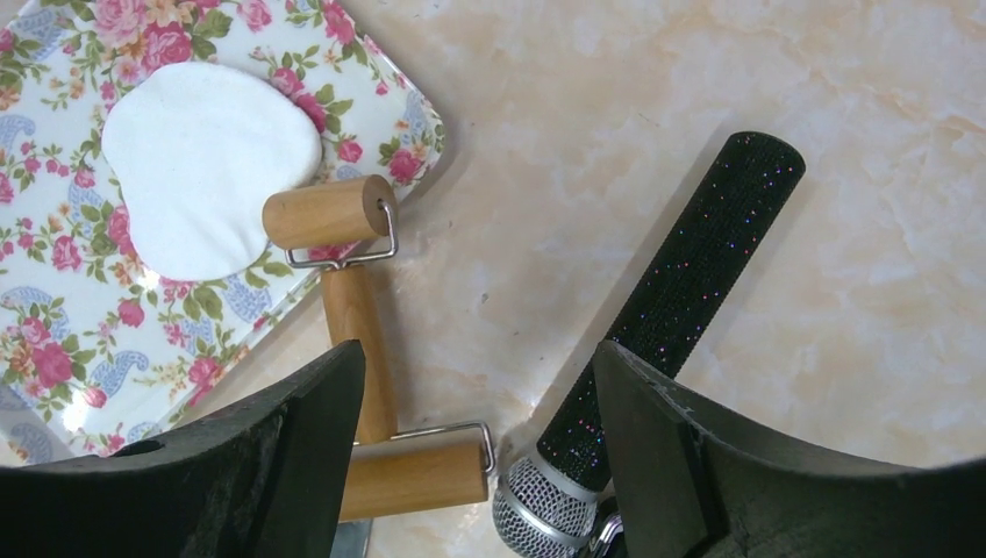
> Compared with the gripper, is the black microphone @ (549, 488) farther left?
No
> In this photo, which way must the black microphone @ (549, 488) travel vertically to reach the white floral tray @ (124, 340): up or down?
Up
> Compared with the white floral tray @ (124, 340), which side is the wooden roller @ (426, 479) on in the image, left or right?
Right
